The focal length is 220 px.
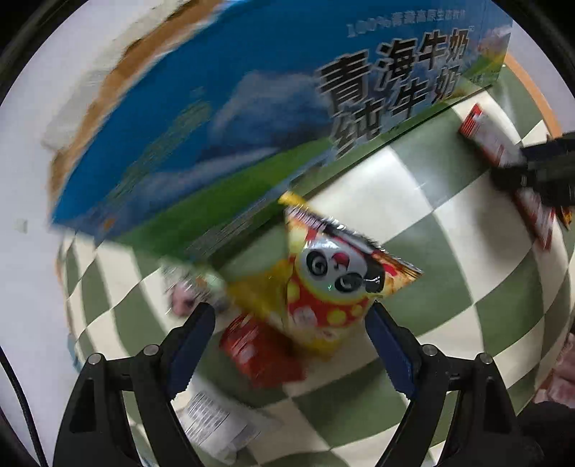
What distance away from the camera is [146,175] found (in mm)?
60

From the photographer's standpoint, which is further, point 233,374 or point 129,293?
point 129,293

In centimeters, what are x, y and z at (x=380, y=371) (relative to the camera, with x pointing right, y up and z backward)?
(6.6, -9.1, -12.7)

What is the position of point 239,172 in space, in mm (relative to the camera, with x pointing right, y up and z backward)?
(-20, 29, -88)

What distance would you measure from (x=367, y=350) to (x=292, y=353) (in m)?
0.051

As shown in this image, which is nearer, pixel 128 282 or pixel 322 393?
pixel 322 393

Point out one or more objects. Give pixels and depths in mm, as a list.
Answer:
- red packet [259,352]: 130 mm
- big blue milk carton box [234,108]: 58 mm
- white packet [216,424]: 144 mm

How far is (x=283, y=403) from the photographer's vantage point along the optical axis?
138 mm

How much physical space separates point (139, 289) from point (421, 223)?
0.771 ft

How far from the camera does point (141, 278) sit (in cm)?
17.2

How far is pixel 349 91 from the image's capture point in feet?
0.234

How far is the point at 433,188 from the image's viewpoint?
11.6cm

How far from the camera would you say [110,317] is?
7.15 inches

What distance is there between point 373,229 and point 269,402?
0.487ft

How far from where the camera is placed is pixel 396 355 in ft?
0.243

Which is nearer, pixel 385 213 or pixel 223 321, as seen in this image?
pixel 385 213

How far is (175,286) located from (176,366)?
0.108m

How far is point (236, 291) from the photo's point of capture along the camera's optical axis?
0.479ft
